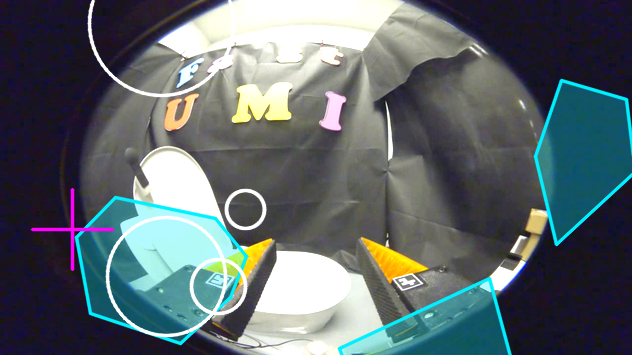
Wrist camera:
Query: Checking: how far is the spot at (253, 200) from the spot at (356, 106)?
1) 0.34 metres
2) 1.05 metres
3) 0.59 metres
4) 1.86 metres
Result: 2)
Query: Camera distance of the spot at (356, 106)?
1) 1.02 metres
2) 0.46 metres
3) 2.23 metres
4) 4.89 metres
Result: 1)
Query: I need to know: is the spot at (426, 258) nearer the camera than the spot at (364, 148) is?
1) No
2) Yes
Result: 2)
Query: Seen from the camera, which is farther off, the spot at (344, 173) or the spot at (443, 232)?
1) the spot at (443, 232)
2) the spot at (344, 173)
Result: 2)
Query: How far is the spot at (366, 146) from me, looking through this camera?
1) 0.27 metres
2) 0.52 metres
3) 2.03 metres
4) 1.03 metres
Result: 4)
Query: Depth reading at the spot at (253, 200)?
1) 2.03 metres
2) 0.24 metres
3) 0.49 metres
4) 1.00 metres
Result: 4)
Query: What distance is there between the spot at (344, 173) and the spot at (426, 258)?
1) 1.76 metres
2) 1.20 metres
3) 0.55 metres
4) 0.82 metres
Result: 4)
